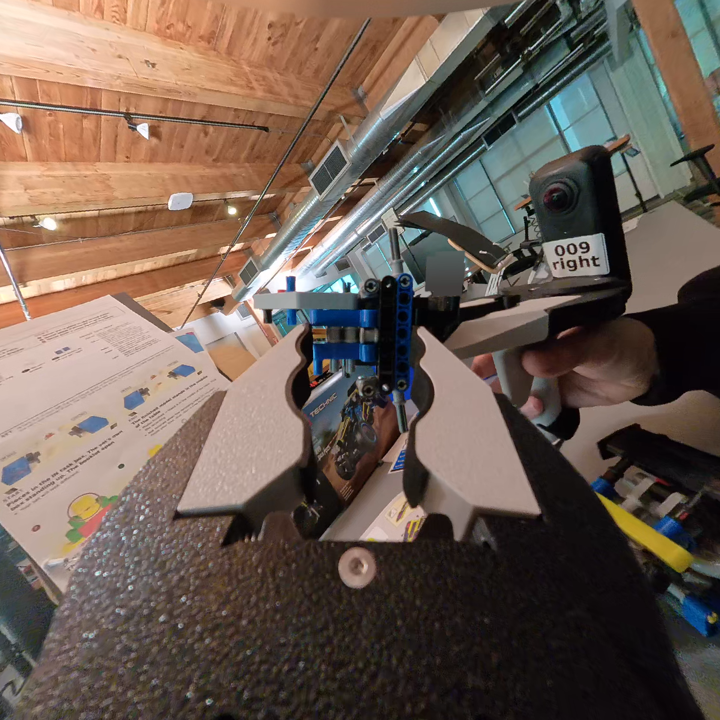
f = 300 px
Prompt: What depth would a depth sensor at the camera report for point (624, 204) in meters? Format: JSON
Response: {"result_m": 4.35}

Prompt: What depth would a depth sensor at the camera report for point (510, 379) in meters? Format: JSON
Response: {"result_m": 0.17}

Prompt: What depth would a depth sensor at the camera report for point (432, 457) in meters? Format: JSON
Response: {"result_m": 0.07}

